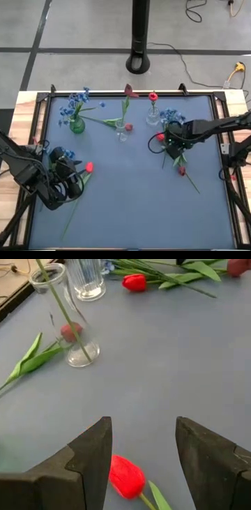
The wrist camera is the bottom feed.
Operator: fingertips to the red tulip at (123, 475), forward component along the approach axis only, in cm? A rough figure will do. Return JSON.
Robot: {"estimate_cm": 9}
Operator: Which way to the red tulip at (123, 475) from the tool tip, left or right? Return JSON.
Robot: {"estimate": "left"}
